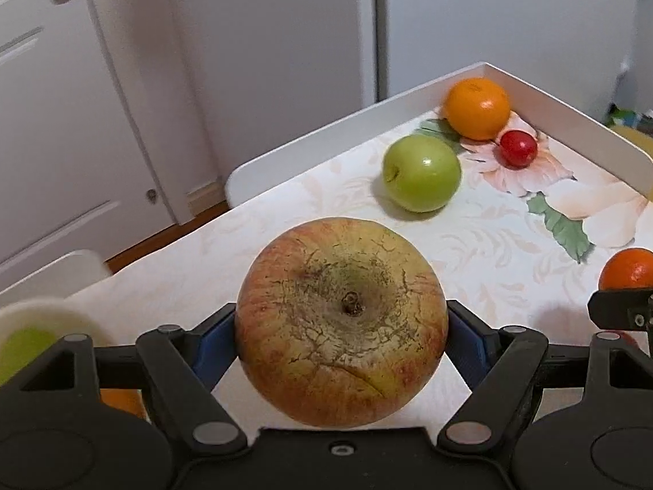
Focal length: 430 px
the green apple located at (420, 165) width ... 5.3 cm
distance the small red tomato located at (516, 145) to the green apple located at (420, 165) ... 10.2 cm
nearest pick (the green apple located at (420, 165), the large russet apple located at (340, 318)) ... the large russet apple
